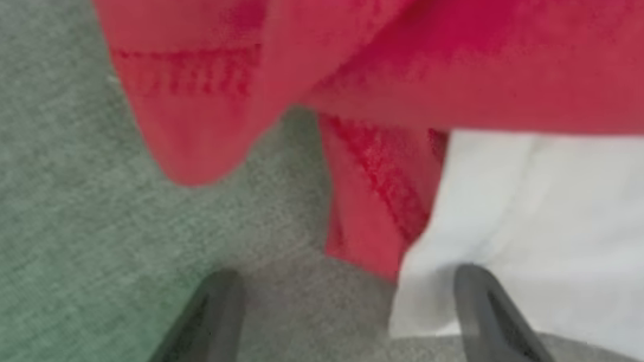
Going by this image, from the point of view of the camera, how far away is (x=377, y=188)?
0.090m

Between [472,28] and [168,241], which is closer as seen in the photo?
[472,28]

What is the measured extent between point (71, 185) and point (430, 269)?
0.191 ft

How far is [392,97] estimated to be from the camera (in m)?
0.073

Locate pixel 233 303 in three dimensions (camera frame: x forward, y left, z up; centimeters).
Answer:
(9.3, 1.4, -1.9)

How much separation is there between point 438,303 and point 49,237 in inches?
2.54

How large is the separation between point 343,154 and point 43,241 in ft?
0.158

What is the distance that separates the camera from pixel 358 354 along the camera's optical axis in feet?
0.338

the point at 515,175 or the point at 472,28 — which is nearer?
the point at 472,28

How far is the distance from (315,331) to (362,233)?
2.1 centimetres

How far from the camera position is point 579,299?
0.107 m

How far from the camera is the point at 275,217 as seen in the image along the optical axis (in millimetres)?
97

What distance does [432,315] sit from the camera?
102mm

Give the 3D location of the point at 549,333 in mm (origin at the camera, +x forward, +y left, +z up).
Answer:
(109, -44, -29)

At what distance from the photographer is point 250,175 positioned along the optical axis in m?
0.095

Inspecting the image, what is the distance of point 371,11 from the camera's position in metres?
0.066

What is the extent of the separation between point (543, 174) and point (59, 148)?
77mm

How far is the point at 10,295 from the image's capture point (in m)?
0.091

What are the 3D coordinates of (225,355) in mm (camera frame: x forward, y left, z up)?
(86, 14, -26)
